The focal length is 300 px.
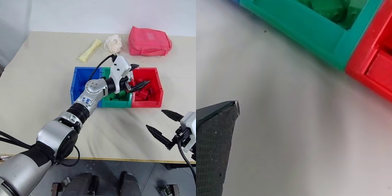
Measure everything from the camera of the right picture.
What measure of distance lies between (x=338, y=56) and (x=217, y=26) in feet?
0.441

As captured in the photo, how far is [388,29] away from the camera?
21.1cm

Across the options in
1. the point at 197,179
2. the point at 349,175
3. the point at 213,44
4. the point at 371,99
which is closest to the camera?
the point at 197,179

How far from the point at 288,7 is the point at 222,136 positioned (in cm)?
17.5

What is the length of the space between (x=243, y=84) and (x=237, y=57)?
0.034 m

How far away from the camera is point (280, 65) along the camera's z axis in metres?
0.258

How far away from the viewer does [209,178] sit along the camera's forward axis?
0.081 meters

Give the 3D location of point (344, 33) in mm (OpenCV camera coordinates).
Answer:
(38, -49, 220)

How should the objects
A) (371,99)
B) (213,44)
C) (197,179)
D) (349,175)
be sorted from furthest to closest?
(213,44) → (371,99) → (349,175) → (197,179)

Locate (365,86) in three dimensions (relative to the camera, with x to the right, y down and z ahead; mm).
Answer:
(59, -10, 239)

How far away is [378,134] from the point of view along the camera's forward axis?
0.687ft

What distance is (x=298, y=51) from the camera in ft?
0.882

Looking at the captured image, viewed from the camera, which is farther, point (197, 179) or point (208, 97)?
point (208, 97)

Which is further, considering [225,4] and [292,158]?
[225,4]

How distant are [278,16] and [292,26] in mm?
17

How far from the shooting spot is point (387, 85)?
21.0 cm

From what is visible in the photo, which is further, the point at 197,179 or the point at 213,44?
the point at 213,44

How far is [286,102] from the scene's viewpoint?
231 mm

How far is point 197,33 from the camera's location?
0.288 meters

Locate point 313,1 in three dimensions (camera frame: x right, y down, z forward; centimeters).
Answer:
(2.0, -9.6, 29.1)

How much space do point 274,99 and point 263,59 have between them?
48 millimetres

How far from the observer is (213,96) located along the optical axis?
238mm

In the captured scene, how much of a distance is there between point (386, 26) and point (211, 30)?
16.7cm
